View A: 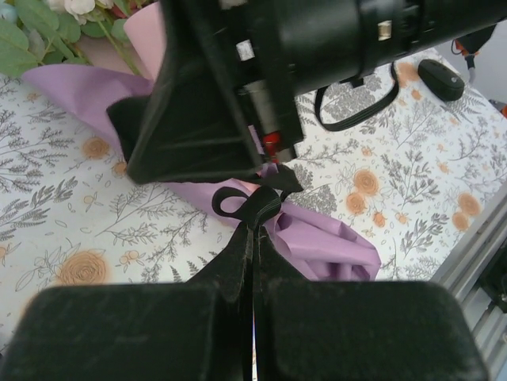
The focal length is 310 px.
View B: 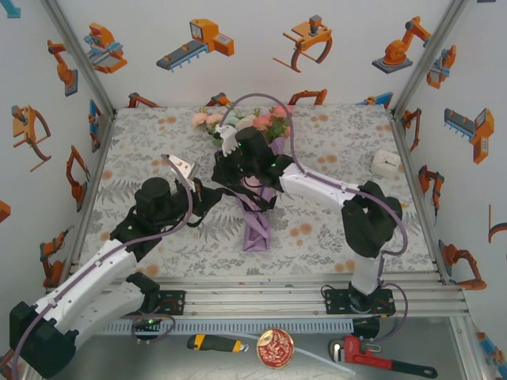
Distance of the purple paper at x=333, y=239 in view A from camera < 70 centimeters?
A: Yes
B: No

A

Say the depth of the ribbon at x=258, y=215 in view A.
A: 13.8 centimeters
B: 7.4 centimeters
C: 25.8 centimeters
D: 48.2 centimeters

A

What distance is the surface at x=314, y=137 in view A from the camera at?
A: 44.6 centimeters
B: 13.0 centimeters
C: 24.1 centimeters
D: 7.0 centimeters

A

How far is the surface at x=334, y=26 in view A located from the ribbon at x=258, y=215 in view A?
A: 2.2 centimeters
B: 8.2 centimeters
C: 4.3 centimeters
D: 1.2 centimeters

B

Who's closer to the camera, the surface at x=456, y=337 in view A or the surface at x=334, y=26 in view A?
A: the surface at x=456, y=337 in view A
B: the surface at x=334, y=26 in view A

A

